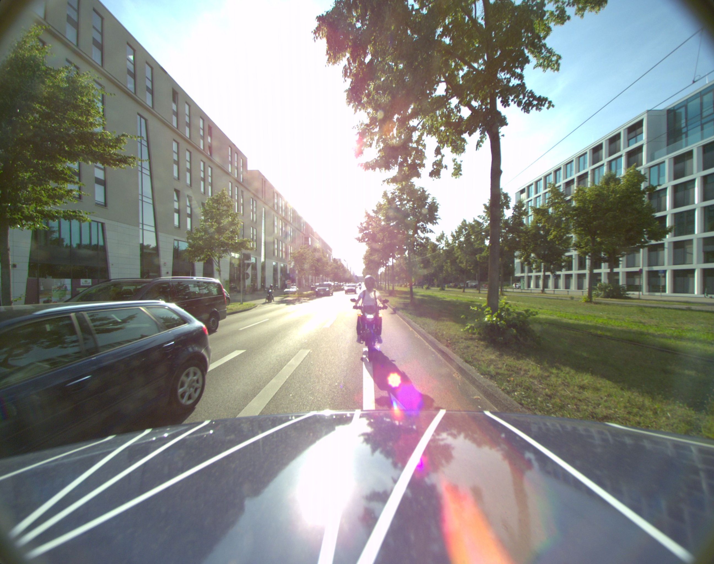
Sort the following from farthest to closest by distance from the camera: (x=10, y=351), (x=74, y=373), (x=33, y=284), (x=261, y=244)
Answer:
(x=261, y=244) > (x=33, y=284) > (x=74, y=373) > (x=10, y=351)

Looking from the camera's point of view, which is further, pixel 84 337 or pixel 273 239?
pixel 273 239

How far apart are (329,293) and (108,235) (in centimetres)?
2219

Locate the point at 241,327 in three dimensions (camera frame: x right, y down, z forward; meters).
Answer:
(-4.70, 1.74, 10.12)

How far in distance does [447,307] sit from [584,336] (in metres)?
7.74

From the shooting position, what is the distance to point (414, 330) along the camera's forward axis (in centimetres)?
786

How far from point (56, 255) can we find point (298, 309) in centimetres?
1799

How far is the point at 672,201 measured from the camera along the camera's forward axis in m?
30.6

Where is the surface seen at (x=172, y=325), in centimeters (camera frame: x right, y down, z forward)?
(-237, 52, 319)

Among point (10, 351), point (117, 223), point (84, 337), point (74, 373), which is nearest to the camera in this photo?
point (10, 351)

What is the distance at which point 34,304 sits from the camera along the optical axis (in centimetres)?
1678

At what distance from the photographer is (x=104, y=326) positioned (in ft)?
7.94

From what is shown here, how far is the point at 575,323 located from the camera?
8840 millimetres

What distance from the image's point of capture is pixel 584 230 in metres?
15.6

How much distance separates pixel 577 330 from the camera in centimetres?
783

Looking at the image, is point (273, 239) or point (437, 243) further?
point (273, 239)

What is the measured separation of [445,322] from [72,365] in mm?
8912

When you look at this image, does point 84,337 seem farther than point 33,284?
No

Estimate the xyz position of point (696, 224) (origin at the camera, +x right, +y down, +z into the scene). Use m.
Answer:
(38.01, -6.75, 28.16)

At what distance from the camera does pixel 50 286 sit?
17.7 metres

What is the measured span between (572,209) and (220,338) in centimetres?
2075

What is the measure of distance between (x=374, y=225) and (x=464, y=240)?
22836 mm

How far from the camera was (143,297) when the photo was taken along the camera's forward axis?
23.0 feet
